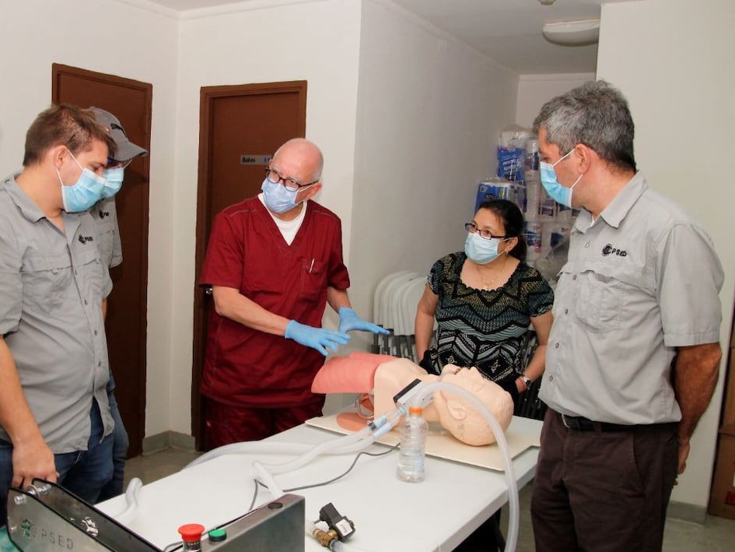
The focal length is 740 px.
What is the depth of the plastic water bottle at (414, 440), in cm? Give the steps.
Opposite edges: (414, 407), (410, 482)
Physical span ≈ 18.4 cm
Span in pixels = √((414 - 410)² + (482 - 407)²) = 75 px
Depth = focal length · physical span / span in pixels = 740 · 18.4 / 75 = 181.5 cm
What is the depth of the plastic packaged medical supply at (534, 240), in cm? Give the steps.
Opposite edges: (533, 216), (533, 264)
Physical span ≈ 30.8 cm
Span in pixels = 264 - 216 = 48 px
Depth = focal length · physical span / span in pixels = 740 · 30.8 / 48 = 474.8 cm
